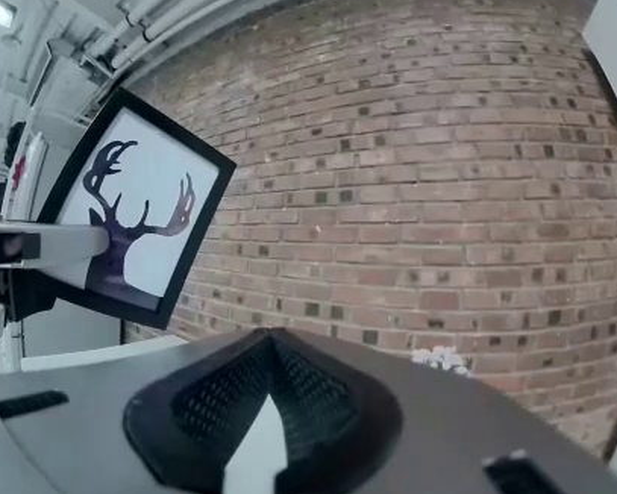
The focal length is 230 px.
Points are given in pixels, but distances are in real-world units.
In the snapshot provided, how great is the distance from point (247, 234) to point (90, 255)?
2.219ft

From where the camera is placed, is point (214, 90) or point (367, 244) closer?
point (367, 244)

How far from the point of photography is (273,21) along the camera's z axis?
0.866m

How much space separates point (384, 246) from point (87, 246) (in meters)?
0.655

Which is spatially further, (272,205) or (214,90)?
(214,90)

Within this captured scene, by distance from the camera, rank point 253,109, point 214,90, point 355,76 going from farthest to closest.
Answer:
point 214,90, point 253,109, point 355,76

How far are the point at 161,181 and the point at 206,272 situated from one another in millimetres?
750

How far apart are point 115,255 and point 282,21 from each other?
4.469ft

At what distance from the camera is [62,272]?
0.128 m

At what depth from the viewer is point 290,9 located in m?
0.839

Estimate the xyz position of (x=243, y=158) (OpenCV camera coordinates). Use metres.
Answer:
(-0.258, -0.357, 0.843)

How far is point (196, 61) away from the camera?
41.09 inches

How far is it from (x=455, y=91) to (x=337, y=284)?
0.733 m

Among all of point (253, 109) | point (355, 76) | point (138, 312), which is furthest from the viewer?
point (253, 109)

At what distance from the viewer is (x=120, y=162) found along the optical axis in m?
0.150

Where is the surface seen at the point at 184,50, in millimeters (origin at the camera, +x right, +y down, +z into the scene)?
(-857, -1412, 1122)

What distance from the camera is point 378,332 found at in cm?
64.3

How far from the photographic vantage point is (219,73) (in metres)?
0.953

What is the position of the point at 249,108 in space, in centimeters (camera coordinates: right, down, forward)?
(-24.5, -60.4, 85.6)

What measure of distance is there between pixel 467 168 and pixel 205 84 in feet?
4.240

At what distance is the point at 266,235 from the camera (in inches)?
30.84

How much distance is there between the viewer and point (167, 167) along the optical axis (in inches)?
7.06

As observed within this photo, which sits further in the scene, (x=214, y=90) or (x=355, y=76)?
(x=214, y=90)
